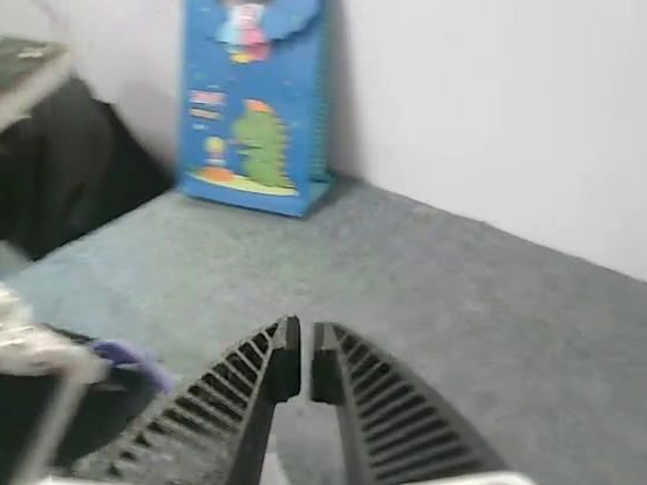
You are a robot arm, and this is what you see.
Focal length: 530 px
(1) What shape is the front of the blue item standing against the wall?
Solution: Its front is roughly rectangular.
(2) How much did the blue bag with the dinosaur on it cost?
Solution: I can't tell its price from this photo.
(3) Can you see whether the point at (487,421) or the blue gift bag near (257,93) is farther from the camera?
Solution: the blue gift bag near (257,93)
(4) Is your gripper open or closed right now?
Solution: Nearly closed, with a narrow gap.
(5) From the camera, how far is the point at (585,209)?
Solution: roughly 48.1 cm
